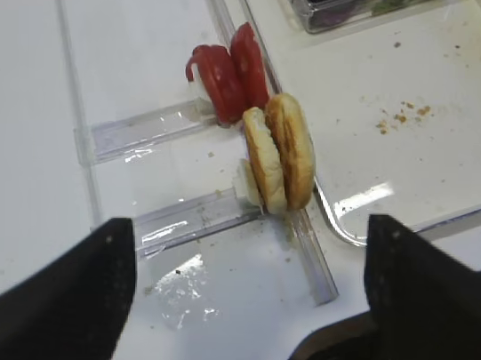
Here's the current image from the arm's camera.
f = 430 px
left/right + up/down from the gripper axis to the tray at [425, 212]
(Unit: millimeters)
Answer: 156 millimeters to the right, 122 millimeters down
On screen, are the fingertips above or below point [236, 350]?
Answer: above
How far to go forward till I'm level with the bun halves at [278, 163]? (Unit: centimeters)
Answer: 18.5 centimeters
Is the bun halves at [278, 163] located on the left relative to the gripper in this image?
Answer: no
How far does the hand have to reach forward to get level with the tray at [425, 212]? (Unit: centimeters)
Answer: 22.8 centimeters
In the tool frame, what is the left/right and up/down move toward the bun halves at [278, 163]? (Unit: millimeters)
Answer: 24 millimeters to the right, 56 millimeters down
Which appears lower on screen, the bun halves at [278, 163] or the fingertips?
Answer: the fingertips
